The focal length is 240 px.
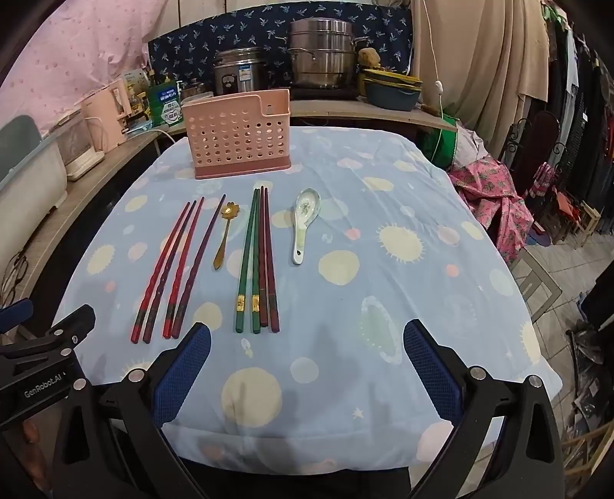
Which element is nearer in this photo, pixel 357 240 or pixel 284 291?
pixel 284 291

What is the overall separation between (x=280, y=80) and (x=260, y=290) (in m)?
1.272

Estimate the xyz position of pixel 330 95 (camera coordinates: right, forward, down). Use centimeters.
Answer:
(8.6, 77.4, -63.9)

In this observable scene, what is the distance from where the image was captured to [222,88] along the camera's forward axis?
78.1 centimetres

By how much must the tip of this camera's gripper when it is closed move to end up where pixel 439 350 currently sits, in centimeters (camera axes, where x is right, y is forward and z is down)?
(5.1, -5.0, 0.0)

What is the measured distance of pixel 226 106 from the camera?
30.8 cm

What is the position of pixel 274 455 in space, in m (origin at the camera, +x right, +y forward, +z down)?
(-0.027, 0.137, 0.155)

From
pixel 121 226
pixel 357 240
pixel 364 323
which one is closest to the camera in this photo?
pixel 364 323

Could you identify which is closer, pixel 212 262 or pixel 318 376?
pixel 318 376

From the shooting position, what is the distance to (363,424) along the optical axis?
15.5 centimetres

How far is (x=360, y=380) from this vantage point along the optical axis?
18.1 cm

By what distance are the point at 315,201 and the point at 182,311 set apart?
0.745 ft

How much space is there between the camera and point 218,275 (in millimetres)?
254

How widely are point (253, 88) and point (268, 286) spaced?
3.210 ft

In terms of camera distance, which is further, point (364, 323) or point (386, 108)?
point (386, 108)

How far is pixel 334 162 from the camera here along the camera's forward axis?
1.413 feet

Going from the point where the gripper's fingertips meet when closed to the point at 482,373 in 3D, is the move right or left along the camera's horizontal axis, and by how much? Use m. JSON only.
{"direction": "right", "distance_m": 0.062}

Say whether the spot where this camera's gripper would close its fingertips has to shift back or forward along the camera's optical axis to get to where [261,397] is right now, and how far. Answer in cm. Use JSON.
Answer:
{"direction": "forward", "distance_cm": 4.1}

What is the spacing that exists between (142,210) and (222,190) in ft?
0.509

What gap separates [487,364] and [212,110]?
50.6 centimetres

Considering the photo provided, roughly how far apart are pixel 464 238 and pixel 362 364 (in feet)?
0.798

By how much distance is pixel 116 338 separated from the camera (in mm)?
191

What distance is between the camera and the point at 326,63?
0.671 m

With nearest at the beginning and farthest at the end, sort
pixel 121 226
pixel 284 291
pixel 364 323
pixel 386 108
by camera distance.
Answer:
pixel 364 323
pixel 284 291
pixel 121 226
pixel 386 108

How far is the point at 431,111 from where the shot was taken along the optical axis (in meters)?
0.754

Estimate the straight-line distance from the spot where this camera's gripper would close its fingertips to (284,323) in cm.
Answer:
9.6

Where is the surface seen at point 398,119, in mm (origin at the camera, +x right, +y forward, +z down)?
(302, 665, -470)
